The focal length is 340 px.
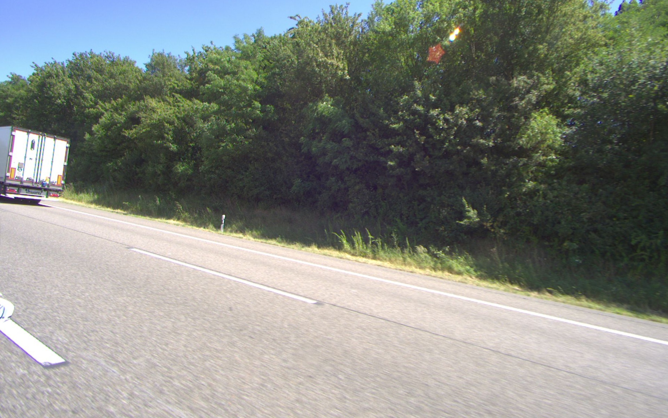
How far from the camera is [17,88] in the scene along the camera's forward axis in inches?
1915

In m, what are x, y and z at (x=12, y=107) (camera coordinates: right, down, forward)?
(-46.78, -15.44, 49.64)

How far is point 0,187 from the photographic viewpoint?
18.9 meters

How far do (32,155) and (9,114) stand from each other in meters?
44.1

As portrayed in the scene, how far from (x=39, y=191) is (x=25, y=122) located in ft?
117

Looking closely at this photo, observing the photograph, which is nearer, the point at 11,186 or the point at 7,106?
the point at 11,186

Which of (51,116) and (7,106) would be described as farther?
(7,106)

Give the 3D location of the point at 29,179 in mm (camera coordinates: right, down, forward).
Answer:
(-16145, -1961, 18111)

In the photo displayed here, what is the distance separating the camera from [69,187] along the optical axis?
18.1 meters

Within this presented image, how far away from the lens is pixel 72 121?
147ft

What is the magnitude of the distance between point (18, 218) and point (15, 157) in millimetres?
6936

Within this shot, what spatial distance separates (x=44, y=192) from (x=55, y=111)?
80.1ft

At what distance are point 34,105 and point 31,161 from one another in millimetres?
29417

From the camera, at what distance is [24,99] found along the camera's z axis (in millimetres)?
47796

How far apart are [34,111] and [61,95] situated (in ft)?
18.3

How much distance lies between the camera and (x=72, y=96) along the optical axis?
3845cm

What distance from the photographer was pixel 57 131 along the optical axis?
3918cm

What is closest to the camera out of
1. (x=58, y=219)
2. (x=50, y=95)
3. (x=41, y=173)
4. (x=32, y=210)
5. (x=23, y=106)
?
(x=58, y=219)

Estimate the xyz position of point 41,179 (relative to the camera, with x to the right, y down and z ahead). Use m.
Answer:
(-15.93, -2.01, 18.58)

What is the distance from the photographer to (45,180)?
18.7 meters

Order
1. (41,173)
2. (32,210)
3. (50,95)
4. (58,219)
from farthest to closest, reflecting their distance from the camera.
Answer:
(50,95) → (41,173) → (32,210) → (58,219)

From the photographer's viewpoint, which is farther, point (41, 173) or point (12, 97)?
point (12, 97)

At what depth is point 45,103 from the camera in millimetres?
39226
